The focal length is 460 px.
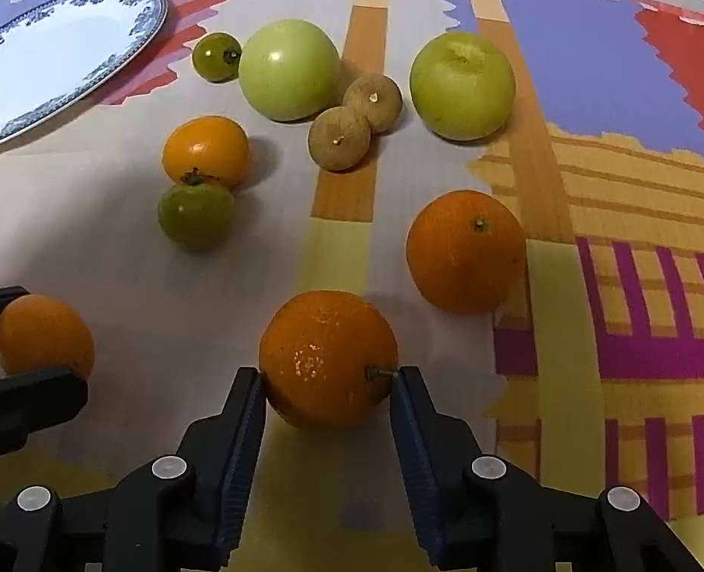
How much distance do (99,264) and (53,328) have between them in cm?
6.2

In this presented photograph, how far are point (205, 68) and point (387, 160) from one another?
116mm

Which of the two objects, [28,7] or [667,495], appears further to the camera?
[28,7]

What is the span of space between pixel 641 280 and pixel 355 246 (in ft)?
0.405

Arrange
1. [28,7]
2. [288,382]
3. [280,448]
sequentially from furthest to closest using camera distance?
[28,7]
[280,448]
[288,382]

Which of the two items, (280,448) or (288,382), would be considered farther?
(280,448)

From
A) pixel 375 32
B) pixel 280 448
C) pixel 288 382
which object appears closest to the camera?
pixel 288 382

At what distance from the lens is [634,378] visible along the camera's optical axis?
14.8 cm

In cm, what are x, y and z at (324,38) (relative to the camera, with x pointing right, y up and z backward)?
(-1.2, 11.4, -19.3)

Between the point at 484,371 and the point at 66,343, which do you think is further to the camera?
the point at 484,371

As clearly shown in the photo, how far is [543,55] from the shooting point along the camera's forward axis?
0.844 feet

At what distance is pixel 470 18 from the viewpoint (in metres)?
0.278

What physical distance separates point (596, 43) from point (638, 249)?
0.193m

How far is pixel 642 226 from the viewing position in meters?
0.185

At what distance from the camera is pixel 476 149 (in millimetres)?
207

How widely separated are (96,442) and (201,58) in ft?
0.647

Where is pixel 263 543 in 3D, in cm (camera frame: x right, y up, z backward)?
(-2.5, -7.7, -12.2)

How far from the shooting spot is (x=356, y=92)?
0.637ft

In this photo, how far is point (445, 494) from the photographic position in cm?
7.7

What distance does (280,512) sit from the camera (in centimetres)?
12.7

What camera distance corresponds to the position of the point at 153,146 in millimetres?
208

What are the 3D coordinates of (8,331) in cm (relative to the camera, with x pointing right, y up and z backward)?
(-10.2, -1.6, -11.1)

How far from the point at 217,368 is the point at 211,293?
0.099 feet
